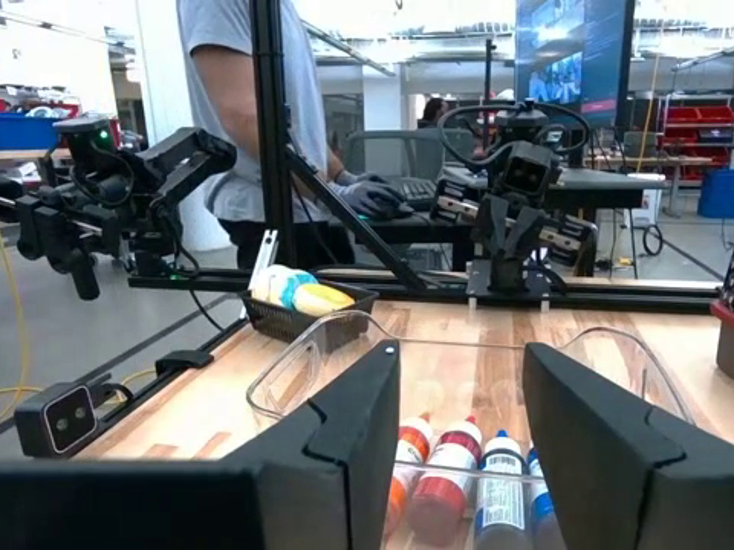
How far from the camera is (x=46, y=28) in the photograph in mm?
4766

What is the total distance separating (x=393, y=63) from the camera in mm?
5268

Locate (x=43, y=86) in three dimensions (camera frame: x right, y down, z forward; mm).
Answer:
(-2960, -1739, 4850)

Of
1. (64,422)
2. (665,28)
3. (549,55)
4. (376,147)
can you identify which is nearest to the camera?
(64,422)

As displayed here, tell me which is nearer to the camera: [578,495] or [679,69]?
[578,495]

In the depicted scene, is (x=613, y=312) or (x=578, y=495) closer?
(x=578, y=495)

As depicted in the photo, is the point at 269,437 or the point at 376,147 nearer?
the point at 269,437

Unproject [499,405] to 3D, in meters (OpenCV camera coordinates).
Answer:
(0.130, 0.129, 0.475)

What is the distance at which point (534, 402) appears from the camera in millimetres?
92

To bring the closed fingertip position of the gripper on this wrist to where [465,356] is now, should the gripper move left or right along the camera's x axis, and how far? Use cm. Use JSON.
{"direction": "right", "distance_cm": 9.7}

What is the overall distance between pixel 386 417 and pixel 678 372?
563 mm

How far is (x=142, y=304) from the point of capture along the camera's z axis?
3546 mm

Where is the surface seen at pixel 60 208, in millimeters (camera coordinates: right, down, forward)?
(-402, -88, 693)

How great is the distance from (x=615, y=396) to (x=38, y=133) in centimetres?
405.3

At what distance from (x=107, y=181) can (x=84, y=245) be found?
11.1cm

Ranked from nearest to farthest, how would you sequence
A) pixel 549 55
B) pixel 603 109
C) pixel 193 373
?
pixel 193 373 → pixel 603 109 → pixel 549 55

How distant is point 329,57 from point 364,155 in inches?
144.17

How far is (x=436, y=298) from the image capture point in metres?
0.78

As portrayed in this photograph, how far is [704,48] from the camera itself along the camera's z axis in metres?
4.70

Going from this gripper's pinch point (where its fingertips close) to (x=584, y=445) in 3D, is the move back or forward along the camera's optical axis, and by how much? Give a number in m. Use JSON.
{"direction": "back", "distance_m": 0.037}

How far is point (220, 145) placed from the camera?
3.339 feet

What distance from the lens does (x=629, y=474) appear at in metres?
0.06

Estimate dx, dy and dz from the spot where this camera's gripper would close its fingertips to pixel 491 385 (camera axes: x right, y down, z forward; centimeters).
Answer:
(11.1, 9.9, 40.8)

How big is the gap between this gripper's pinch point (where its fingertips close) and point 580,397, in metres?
0.04

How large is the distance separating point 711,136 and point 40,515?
21.094 ft

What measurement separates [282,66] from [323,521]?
780 millimetres

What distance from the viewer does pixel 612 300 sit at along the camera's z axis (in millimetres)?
715
